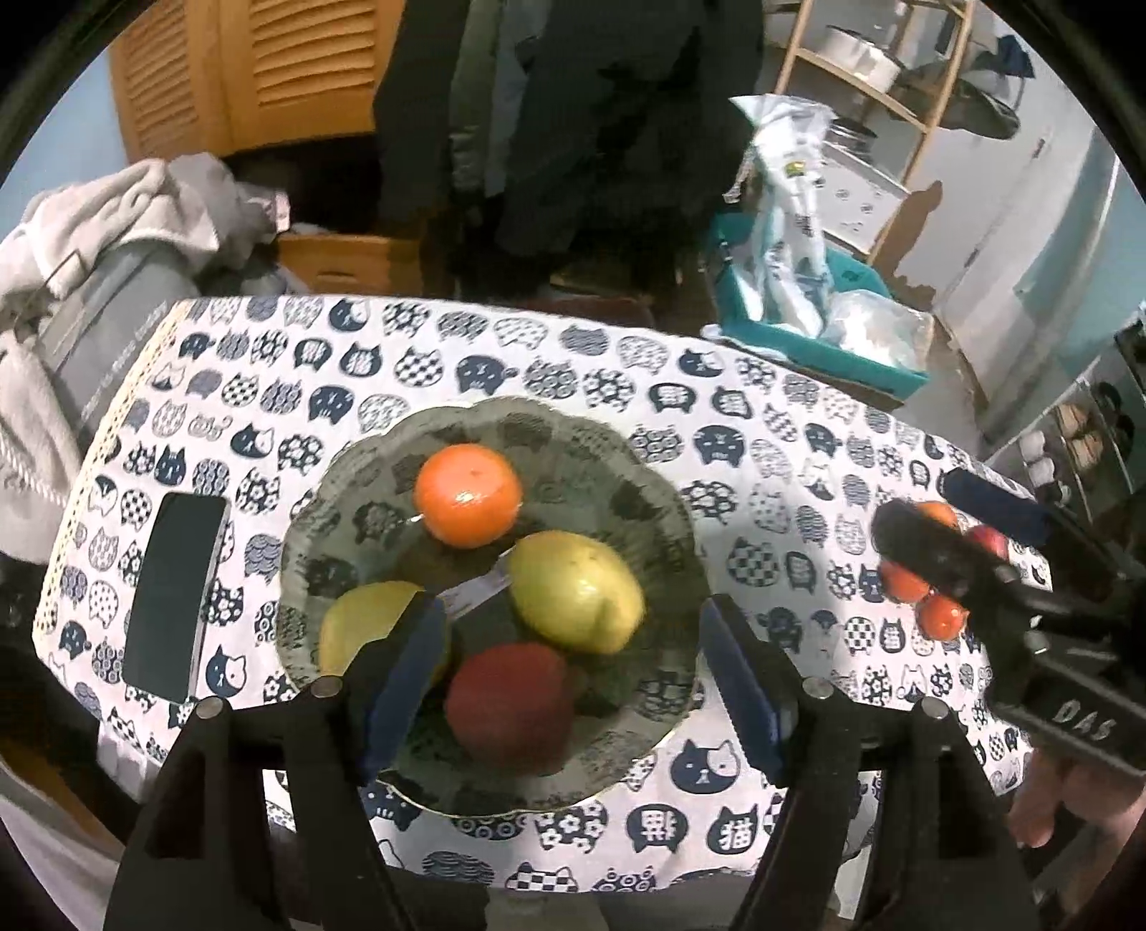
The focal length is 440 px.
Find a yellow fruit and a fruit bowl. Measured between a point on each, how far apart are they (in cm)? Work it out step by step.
Yellow fruit: pixel (571, 586), depth: about 21.1 cm
Fruit bowl: pixel (359, 531), depth: about 27.5 cm
Difference across the image: about 14.5 cm
Depth difference = 27.5 - 21.1 = 6.4 cm
Straight-line distance = sqrt(difference across the image^2 + depth difference^2) = sqrt(14.5^2 + 6.4^2) = 15.8 cm
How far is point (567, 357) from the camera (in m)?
0.343
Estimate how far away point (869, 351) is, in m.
0.500
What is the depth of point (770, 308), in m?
0.524
